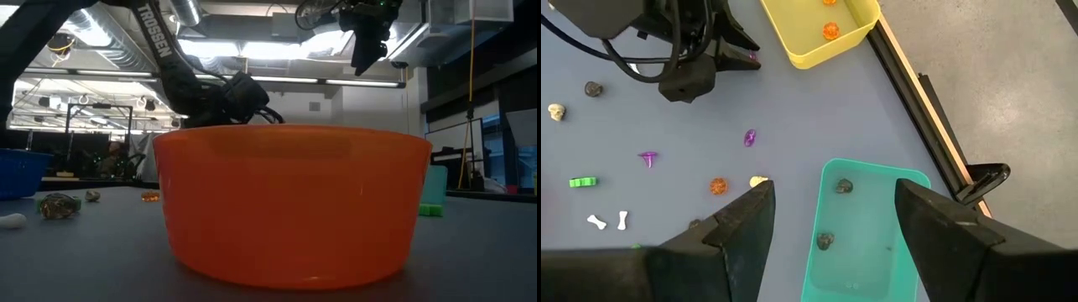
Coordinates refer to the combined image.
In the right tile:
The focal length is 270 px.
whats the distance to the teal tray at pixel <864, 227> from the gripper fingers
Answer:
28.6 cm
